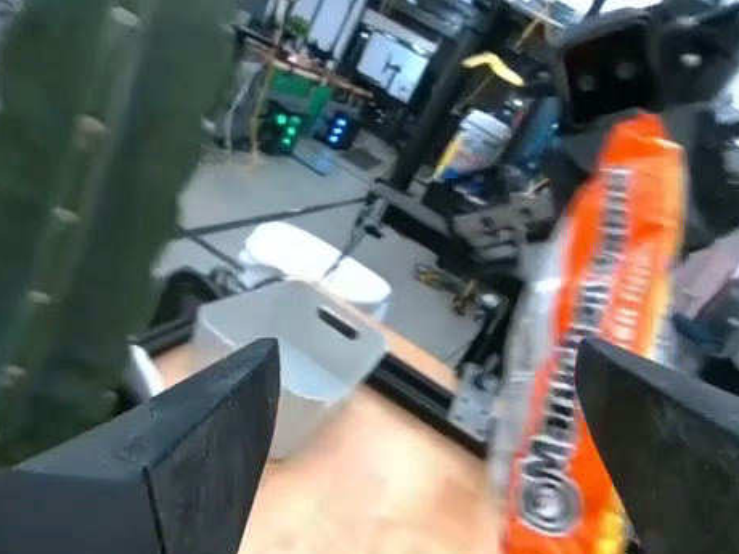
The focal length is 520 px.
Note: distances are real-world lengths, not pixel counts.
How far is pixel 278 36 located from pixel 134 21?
432.5 centimetres

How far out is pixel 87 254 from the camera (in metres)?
0.18

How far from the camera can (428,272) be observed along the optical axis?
3670mm

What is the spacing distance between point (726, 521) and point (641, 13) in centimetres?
23.7

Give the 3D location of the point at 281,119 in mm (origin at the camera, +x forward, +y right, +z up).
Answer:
(4585, -766, 1379)

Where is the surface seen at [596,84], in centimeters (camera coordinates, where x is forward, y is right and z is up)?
(24.6, 10.9, 9.3)

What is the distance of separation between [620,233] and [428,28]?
5.16 metres

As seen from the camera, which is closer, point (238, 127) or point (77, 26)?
point (77, 26)

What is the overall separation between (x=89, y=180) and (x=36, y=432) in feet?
0.35

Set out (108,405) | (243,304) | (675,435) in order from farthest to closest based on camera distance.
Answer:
(243,304)
(108,405)
(675,435)

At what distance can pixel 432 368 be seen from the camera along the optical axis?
0.74 metres

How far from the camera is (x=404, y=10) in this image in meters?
4.79

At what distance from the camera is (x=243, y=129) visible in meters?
4.27

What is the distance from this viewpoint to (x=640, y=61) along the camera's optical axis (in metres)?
0.24

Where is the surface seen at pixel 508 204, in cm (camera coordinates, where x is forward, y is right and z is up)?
(25.7, 6.9, 3.6)

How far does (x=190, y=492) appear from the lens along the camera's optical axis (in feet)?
0.23

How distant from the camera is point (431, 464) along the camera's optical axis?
0.55 m

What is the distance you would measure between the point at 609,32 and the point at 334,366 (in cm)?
44.3

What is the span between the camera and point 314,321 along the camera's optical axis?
60.1 centimetres

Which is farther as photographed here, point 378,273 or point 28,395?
point 378,273

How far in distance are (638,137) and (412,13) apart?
5216 mm

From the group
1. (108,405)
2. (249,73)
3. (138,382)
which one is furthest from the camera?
(249,73)

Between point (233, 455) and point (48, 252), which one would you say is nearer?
point (233, 455)
